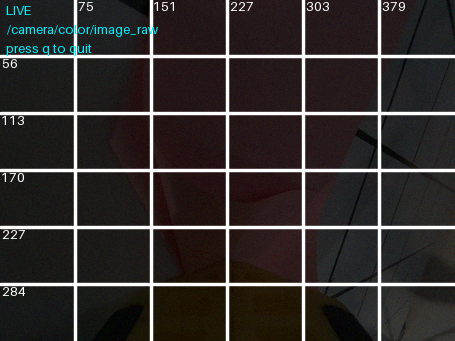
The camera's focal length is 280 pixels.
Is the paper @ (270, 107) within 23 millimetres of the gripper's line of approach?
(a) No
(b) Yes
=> a
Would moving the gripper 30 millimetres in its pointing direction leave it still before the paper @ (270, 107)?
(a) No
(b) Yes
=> a
